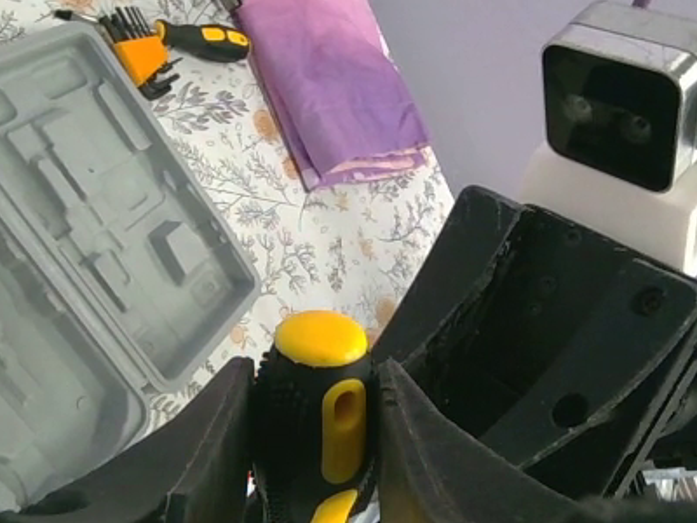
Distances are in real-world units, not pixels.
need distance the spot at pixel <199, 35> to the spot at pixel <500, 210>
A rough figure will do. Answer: 36 centimeters.
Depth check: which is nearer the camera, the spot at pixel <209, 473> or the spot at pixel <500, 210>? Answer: The spot at pixel <209, 473>.
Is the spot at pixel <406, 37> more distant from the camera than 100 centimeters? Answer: No.
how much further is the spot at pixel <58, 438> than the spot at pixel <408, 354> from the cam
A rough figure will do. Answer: 14 centimeters.
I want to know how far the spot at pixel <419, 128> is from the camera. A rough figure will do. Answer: 70 centimeters.
